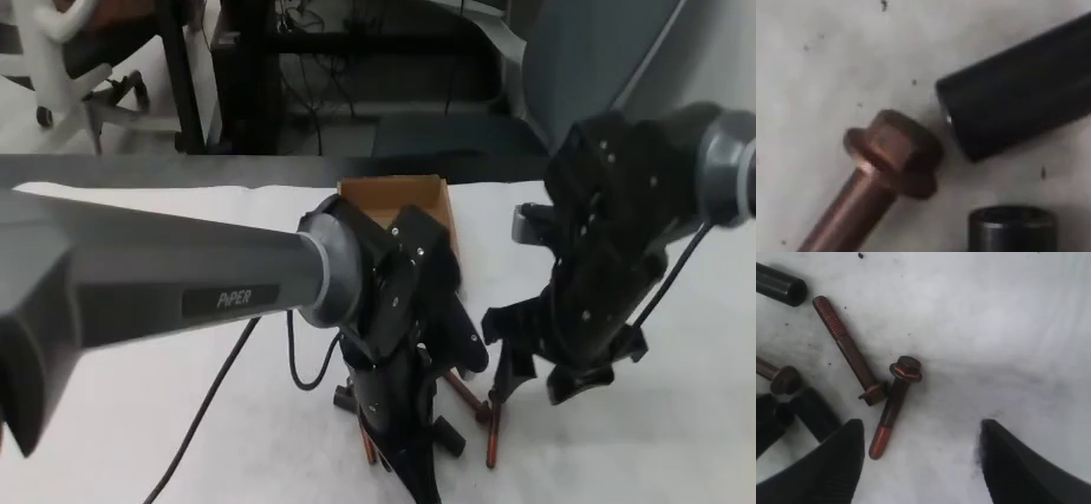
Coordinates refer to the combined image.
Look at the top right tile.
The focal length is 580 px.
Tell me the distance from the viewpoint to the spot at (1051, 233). The spot at (1051, 233) sits about 10.1 centimeters away.
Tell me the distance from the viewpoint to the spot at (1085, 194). The spot at (1085, 194) sits about 11.7 centimeters away.
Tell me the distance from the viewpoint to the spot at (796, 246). The spot at (796, 246) sits about 13.0 centimeters away.
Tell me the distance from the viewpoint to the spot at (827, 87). The spot at (827, 87) sits about 12.5 centimeters away.
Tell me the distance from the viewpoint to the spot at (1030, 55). The spot at (1030, 55) sits about 10.5 centimeters away.
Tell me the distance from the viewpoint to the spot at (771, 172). The spot at (771, 172) sits about 12.9 centimeters away.
